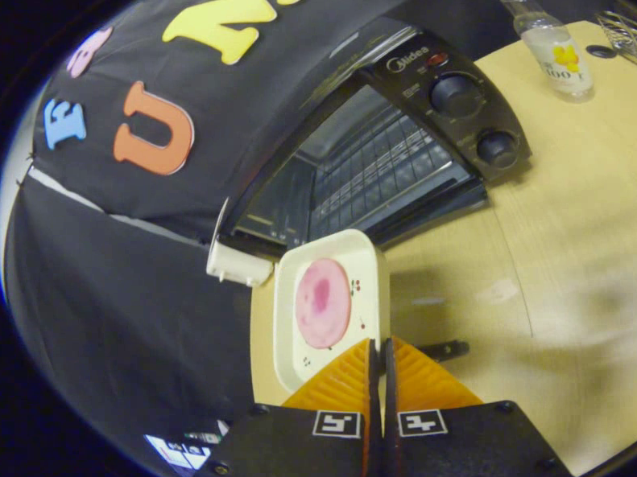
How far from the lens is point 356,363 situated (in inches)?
4.21

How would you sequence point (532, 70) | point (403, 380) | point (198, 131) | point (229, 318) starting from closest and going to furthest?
1. point (403, 380)
2. point (532, 70)
3. point (198, 131)
4. point (229, 318)

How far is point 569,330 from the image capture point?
0.371ft

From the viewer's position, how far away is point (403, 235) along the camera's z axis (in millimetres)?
302

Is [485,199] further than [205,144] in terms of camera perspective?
No

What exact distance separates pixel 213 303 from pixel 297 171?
0.79 meters

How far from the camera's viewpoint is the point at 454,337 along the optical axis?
0.680 ft

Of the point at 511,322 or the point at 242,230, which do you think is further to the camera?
the point at 242,230

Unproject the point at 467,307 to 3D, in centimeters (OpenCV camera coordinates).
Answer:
(13.8, 7.6, 20.7)

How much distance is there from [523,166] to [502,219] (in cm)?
7.3

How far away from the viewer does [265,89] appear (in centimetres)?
46.9

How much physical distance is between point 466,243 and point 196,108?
635 millimetres

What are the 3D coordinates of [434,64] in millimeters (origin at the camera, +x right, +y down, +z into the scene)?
(63, -124, 113)

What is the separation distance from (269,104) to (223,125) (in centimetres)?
13.2

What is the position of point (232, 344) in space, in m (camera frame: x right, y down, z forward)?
(-0.393, 0.502, 0.982)

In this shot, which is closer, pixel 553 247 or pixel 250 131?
pixel 553 247

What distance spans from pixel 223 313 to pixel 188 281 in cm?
21.1

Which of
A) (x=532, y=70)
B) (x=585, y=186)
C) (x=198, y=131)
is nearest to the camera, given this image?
(x=585, y=186)

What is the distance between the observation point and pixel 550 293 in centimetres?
14.0

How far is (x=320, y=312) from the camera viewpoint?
0.649ft

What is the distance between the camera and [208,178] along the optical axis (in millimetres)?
692

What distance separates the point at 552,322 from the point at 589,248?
0.251ft

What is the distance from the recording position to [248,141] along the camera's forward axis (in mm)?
586
